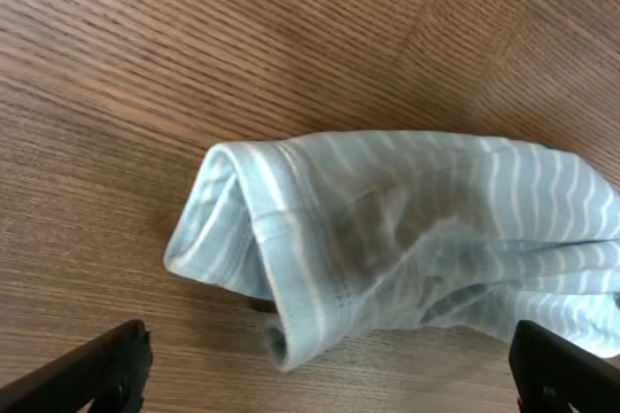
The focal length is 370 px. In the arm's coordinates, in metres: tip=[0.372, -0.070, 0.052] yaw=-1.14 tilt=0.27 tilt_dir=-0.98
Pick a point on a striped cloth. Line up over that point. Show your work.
Striped cloth: at (393, 230)
Going straight down, the gripper lands at: (299, 253)
Error right in the picture ~ 0.041 m
Error up in the picture ~ 0.000 m
Picture right, in the arm's axes = (cos(yaw), sin(yaw)) = (cos(-1.14), sin(-1.14)) = (0.418, -0.909)
Picture up, in the arm's axes = (-sin(yaw), cos(yaw)) = (0.909, 0.418)
Move = error right * picture right + error up * picture up = 0.041 * (0.418, -0.909) + 0.000 * (0.909, 0.418) = (0.017, -0.037) m
Goal = tip + move = (0.372, -0.070) + (0.017, -0.037) = (0.389, -0.107) m
Distance to move = sqrt(0.017**2 + (-0.037)**2) = 0.041 m
Lined up to begin with (within 0.02 m)? 0.041 >= 0.02, so no
